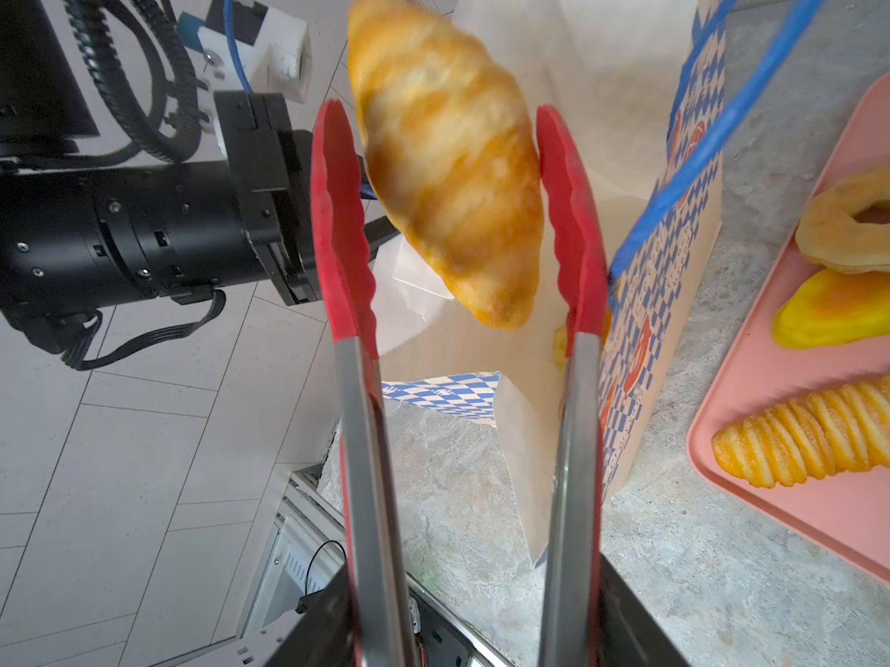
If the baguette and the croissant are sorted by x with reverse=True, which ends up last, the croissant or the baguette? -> the croissant
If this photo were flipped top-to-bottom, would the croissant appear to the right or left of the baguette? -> left
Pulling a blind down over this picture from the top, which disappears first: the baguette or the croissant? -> the croissant
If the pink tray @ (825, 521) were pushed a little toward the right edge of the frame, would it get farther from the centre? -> yes
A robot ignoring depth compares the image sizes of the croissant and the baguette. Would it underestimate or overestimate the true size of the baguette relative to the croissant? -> underestimate
